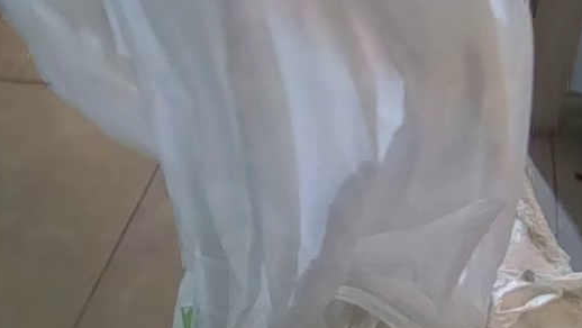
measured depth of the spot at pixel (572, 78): 43 in.
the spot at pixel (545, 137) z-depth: 45 in.
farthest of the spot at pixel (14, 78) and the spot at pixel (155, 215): The spot at pixel (14, 78).
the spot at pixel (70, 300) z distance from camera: 38 in.
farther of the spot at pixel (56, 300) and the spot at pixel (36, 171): The spot at pixel (36, 171).
